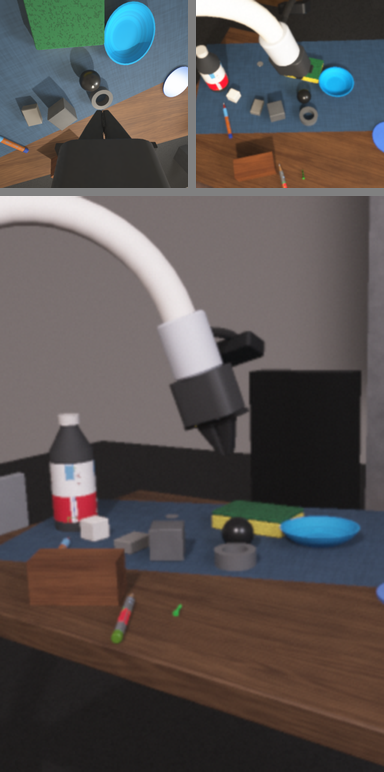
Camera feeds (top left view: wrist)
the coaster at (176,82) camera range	0.33 metres
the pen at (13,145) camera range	0.27 metres
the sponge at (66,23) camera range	0.18 metres
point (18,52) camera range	0.20 metres
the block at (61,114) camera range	0.23 metres
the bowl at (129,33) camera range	0.24 metres
